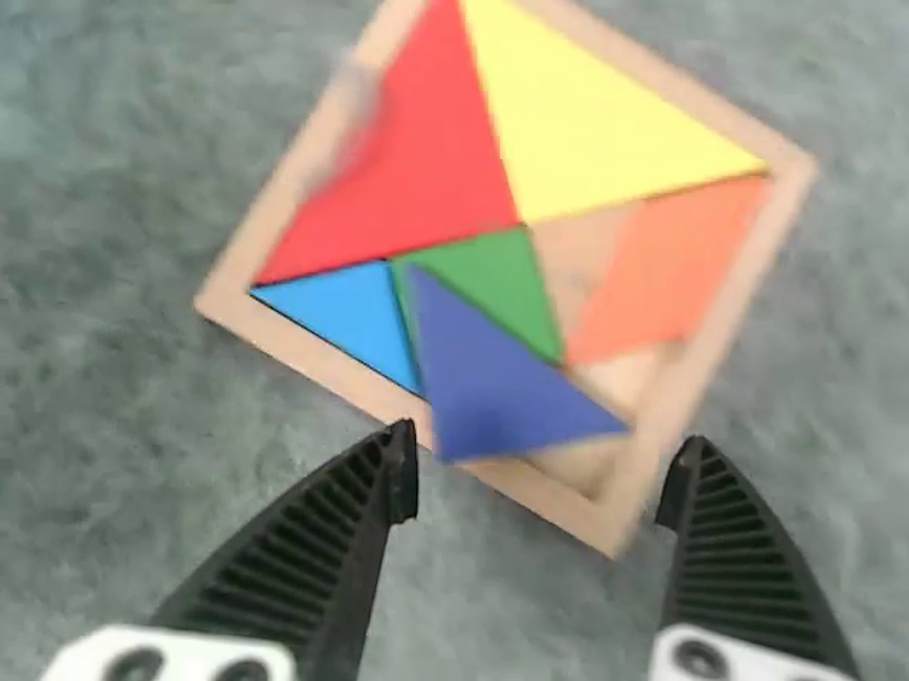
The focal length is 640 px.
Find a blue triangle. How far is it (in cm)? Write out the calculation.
Position in the image: (348, 305)
Endpoints: (332, 344), (382, 261)
Size in the image = √((382 − 332)² + (344 − 261)²) = 97 px
Real size ≈ 2.4 cm
Distance = focal length × real size ÷ size in the image = 640 × 2.4 ÷ 97 = 15.8 cm
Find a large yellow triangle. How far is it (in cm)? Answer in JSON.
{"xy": [588, 141], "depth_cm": 16.9}
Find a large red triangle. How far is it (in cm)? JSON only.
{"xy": [428, 185], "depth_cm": 16.4}
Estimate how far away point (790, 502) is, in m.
0.17
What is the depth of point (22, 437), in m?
0.16
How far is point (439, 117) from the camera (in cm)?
16.5
